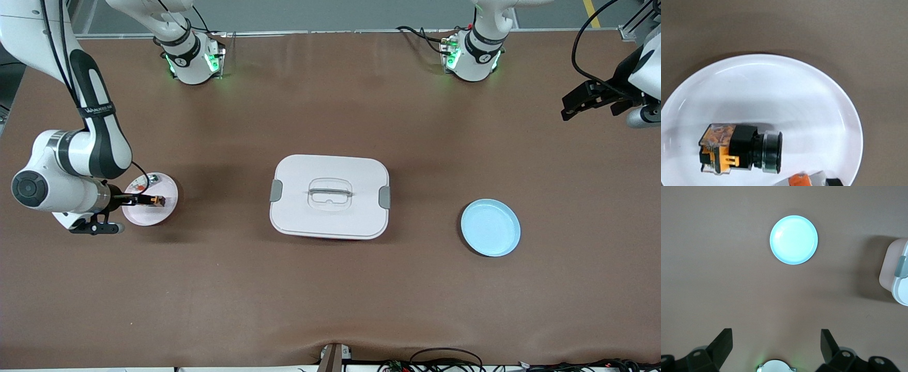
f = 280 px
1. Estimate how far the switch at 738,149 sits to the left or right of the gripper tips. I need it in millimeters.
7 millimetres left
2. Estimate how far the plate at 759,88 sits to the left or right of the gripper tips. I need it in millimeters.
11 millimetres right
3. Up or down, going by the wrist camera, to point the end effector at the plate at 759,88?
up
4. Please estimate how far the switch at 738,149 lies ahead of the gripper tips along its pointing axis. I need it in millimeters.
58 millimetres
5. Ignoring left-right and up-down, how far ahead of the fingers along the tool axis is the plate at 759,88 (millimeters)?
82 millimetres
